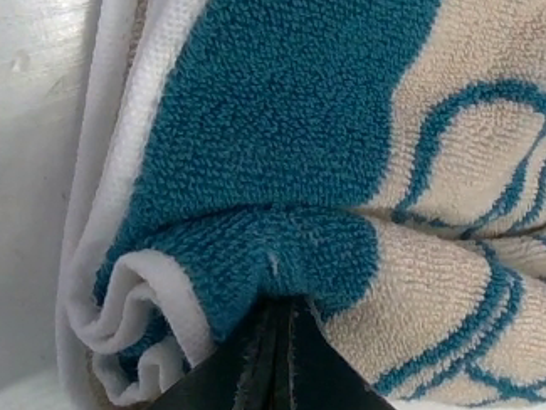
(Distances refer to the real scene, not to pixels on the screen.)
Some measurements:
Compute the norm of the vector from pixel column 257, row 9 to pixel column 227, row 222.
0.037 m.
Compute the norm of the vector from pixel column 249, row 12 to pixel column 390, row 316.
0.067 m.
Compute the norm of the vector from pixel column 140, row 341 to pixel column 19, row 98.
0.048 m.
